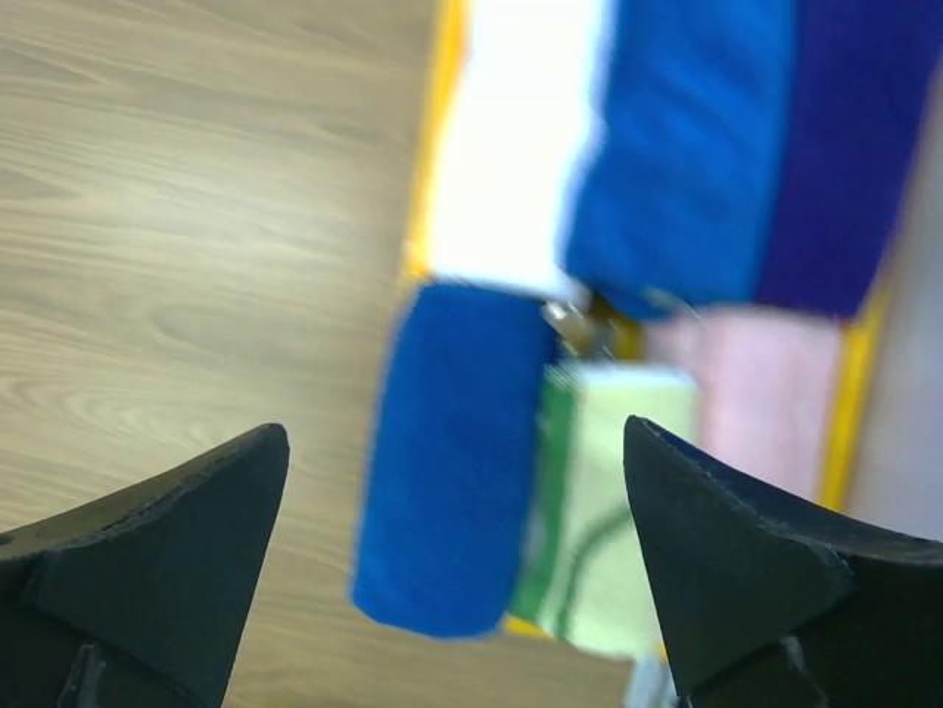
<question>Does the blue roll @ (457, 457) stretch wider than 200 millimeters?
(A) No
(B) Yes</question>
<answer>A</answer>
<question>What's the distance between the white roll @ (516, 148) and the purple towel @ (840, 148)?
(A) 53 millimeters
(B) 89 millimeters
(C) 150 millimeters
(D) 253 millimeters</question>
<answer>C</answer>
